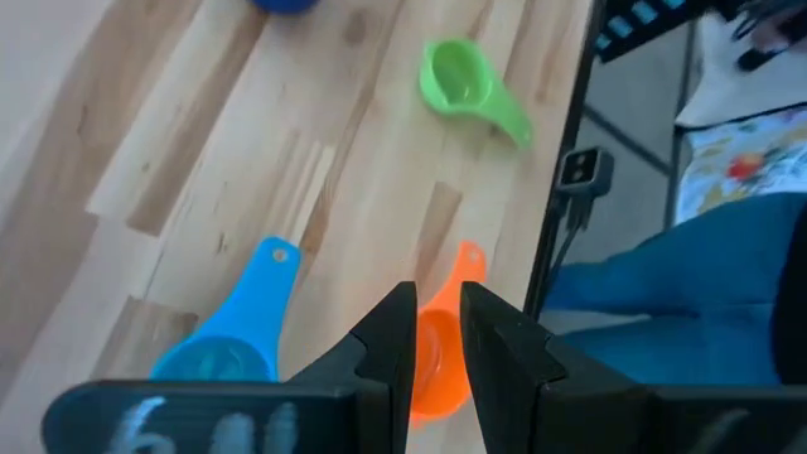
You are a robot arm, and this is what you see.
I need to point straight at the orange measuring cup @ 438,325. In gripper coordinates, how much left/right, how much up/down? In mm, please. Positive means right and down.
(+16, +141)
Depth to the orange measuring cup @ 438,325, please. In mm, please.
351
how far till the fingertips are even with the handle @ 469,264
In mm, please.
254
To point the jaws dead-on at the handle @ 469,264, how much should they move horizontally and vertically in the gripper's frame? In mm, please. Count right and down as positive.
(+48, +105)
